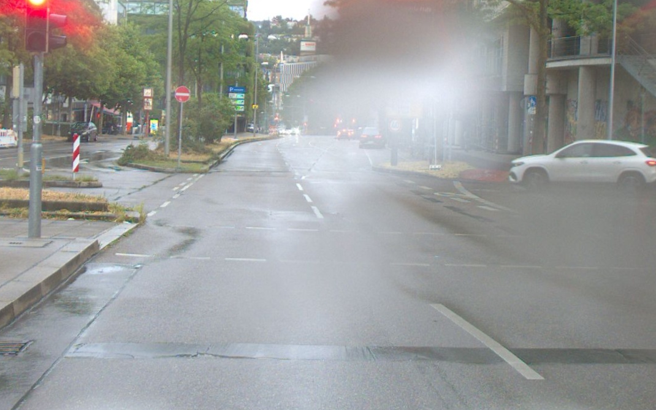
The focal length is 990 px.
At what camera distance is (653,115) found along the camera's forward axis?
44180 mm

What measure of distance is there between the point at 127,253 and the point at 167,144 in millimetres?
32323

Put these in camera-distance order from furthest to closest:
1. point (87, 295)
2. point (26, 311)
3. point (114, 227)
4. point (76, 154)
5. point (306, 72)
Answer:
point (306, 72)
point (76, 154)
point (114, 227)
point (87, 295)
point (26, 311)

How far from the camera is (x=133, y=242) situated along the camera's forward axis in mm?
13526

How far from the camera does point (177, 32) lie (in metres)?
51.9

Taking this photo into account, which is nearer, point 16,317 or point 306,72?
point 16,317

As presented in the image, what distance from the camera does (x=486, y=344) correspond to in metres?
7.66

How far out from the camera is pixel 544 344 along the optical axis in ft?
25.9

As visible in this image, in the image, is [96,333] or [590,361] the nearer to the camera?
[590,361]

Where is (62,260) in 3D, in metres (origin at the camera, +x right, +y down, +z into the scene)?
(-2.85, 0.57, 10.55)

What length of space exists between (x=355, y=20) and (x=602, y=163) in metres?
15.2

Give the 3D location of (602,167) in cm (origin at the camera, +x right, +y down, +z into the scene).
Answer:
(807, -107, 2948)

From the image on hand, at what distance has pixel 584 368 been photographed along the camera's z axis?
689cm

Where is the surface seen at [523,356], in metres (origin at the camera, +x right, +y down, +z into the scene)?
(1.40, 1.04, 7.26)

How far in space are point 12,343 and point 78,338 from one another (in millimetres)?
509

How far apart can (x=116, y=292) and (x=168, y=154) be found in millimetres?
35163

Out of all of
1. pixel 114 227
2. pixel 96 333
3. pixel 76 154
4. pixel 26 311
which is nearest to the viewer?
pixel 96 333

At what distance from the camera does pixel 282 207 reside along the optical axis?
20576mm

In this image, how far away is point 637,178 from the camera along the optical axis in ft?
95.9

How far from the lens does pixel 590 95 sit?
46.5 meters

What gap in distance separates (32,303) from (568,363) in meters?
4.64

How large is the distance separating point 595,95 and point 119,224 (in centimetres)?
3501

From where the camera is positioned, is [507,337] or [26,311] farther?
[26,311]
